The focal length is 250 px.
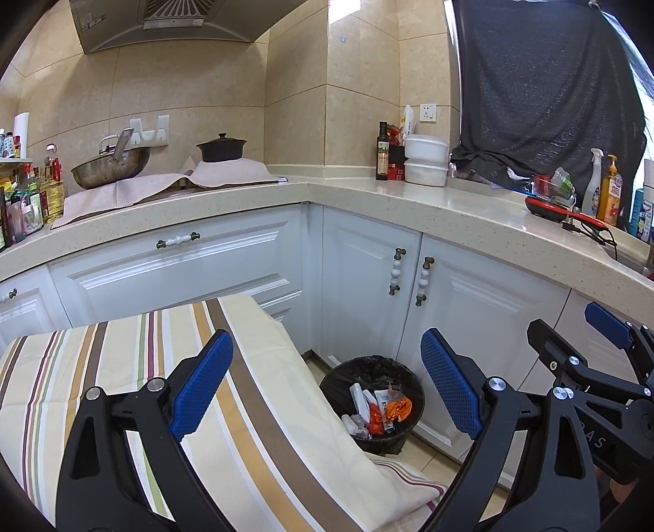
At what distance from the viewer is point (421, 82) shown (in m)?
0.86

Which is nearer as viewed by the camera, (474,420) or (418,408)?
(474,420)

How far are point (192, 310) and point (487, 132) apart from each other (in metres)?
1.20

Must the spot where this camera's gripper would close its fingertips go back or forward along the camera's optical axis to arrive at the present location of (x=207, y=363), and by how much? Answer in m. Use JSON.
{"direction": "back", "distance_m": 0.042}

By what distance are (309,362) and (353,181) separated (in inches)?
31.09

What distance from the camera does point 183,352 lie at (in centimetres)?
36.3

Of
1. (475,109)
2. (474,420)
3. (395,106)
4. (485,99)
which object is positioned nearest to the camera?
(474,420)

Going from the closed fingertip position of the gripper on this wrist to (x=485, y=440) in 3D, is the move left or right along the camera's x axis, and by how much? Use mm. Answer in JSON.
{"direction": "right", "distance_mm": 44}

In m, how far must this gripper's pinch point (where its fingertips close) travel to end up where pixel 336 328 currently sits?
0.76

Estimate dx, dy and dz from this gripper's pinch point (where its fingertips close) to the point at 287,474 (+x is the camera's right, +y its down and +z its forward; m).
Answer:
(-0.044, 0.192, 0.071)

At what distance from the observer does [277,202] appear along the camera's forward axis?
69.4cm

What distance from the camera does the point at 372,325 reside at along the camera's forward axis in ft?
2.33

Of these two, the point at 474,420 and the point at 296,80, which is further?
the point at 296,80

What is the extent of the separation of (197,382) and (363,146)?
1.03 meters

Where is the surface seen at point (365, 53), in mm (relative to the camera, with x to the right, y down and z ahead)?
(155, -879, 770)

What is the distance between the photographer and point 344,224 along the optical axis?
69.6 centimetres

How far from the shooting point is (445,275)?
49.7cm

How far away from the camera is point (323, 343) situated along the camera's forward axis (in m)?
0.96

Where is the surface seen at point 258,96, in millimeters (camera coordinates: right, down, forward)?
(-353, -847, 1032)

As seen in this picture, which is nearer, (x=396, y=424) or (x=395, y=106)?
(x=396, y=424)

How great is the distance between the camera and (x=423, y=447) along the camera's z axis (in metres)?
0.69

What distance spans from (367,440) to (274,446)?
30.5 cm

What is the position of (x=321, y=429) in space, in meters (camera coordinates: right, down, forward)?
(-0.009, 0.200, 0.261)

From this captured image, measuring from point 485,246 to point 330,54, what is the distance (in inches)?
33.08

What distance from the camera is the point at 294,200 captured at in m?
0.73

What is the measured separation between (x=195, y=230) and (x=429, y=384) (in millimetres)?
735

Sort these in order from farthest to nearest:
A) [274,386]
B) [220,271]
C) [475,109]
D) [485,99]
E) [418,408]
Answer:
[475,109] → [485,99] → [220,271] → [418,408] → [274,386]
